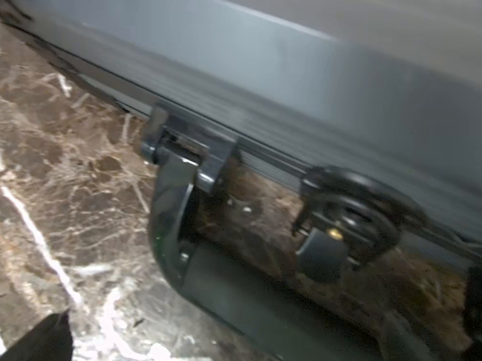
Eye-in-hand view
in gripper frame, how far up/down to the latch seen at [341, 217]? Up 3.0 cm
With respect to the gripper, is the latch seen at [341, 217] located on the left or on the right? Right
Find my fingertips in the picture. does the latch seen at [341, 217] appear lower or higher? Higher
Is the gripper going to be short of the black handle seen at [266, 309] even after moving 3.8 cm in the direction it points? No
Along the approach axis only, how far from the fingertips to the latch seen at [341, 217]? 1.1 cm
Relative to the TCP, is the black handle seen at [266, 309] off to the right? Yes
